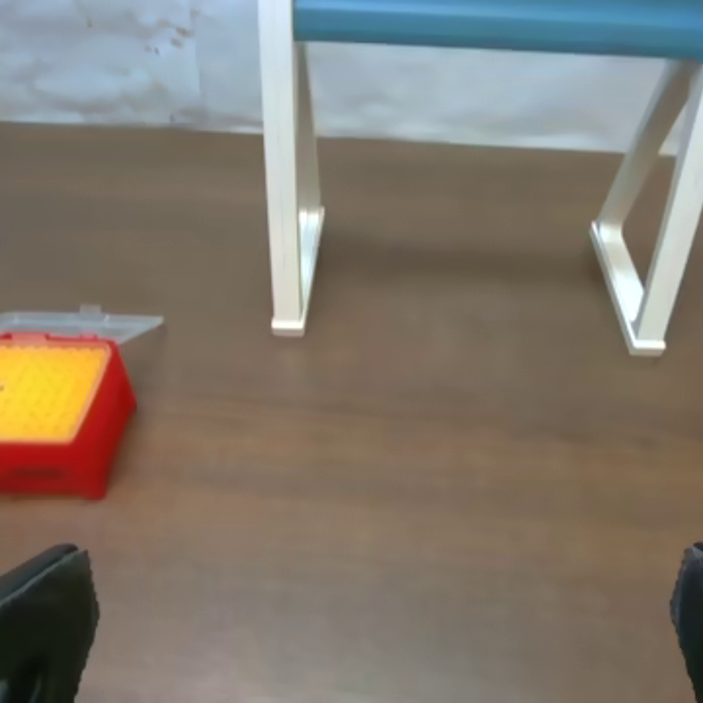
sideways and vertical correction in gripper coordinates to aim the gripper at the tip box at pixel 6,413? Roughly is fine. left by 0.23 metres / down by 0.13 metres
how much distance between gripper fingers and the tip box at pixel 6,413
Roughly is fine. 0.35 metres
